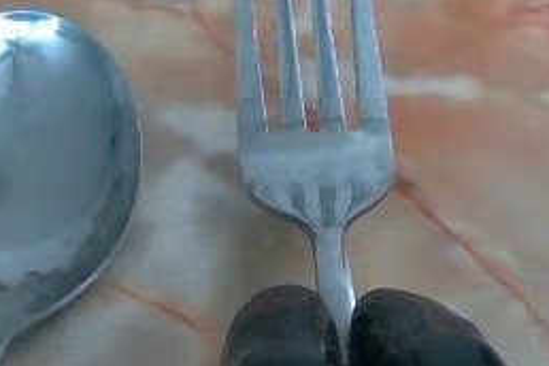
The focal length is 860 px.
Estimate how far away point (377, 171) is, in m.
0.141
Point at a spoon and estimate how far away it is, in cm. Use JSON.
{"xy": [11, 141], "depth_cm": 12.9}
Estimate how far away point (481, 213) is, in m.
0.142
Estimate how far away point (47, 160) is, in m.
0.130
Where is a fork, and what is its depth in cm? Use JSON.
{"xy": [320, 177], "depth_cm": 14.1}
